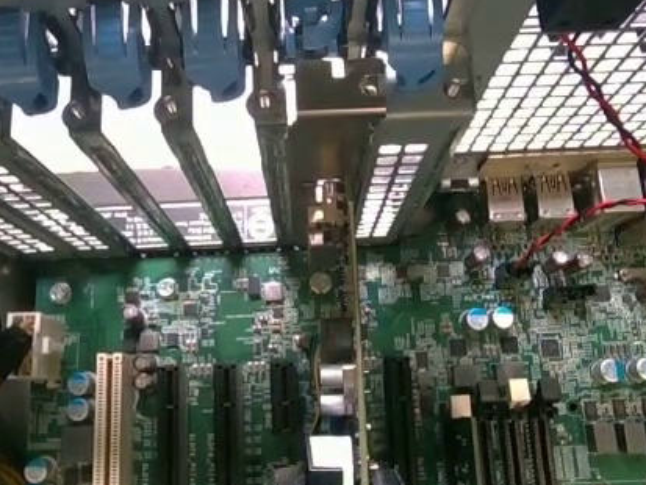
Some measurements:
estimated depth of the green motherboard @ (x=521, y=338) (m) = 0.231
the spot at (x=263, y=319) rearward offset from the spot at (x=196, y=165) (m) = 0.076
the spot at (x=2, y=404) camera depth (m) = 0.211
viewer distance to the spot at (x=549, y=207) (m) = 0.228
